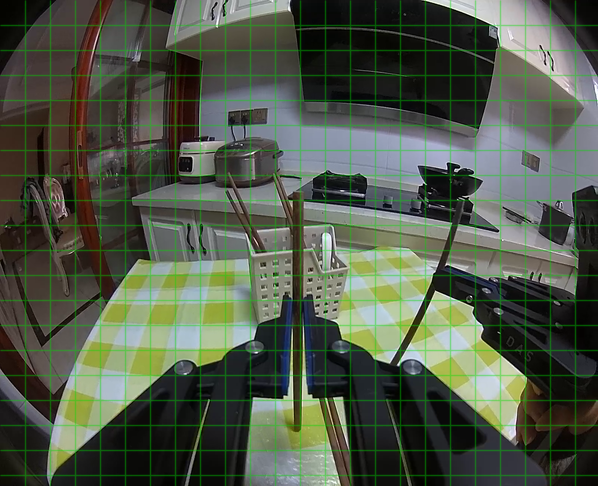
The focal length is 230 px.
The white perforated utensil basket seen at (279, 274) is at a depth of 31.6 cm.
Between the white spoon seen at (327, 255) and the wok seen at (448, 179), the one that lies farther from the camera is the wok.
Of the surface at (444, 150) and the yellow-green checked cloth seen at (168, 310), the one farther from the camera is the surface at (444, 150).
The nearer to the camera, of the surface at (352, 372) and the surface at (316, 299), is the surface at (352, 372).
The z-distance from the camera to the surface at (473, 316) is 37.7 cm.
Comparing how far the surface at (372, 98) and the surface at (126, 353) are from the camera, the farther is the surface at (372, 98).
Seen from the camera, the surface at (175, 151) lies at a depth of 125.0 cm.
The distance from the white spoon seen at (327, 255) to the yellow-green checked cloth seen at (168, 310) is 32.0 cm.
